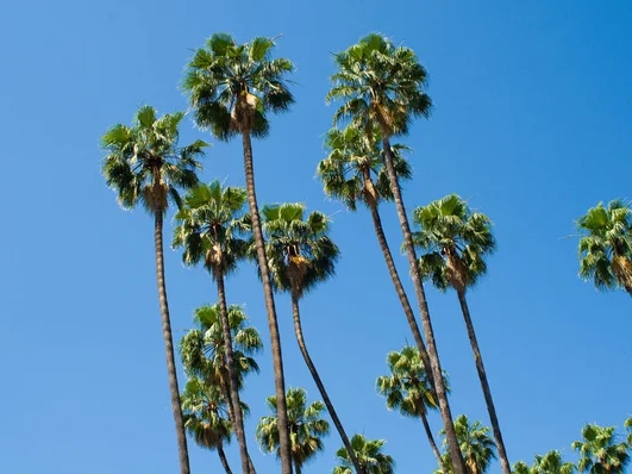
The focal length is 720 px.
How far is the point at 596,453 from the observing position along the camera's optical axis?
48.6 m

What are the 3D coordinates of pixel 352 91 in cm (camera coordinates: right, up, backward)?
(141, 560, -2767)

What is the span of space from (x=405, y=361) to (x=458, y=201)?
12.2 metres

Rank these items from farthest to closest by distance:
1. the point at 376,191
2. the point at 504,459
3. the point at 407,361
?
the point at 407,361 → the point at 376,191 → the point at 504,459

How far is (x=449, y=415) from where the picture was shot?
20578 mm

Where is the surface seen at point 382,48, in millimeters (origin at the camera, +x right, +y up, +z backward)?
(2587, 7326, -28013)

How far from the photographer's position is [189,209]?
99.8 feet

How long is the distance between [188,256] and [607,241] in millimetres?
18369

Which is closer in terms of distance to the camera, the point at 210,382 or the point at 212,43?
the point at 212,43

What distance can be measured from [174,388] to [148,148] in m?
9.41

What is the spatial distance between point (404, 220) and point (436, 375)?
5.75 meters

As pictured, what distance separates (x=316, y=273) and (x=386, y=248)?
461 centimetres

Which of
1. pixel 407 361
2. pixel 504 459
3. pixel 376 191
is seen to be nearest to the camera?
pixel 504 459

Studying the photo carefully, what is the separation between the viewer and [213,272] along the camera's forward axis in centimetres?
2938

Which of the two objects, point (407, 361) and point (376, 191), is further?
point (407, 361)

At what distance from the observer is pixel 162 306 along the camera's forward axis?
2356cm

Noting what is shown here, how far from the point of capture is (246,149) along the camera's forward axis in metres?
25.0

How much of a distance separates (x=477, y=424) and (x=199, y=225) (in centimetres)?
2345

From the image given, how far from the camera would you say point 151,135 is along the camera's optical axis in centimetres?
2695

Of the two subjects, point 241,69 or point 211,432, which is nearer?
point 241,69

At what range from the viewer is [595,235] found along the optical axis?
3286cm

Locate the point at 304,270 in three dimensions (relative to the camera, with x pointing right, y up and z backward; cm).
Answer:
(-53, -151, -3209)

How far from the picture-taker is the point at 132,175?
26.8 meters
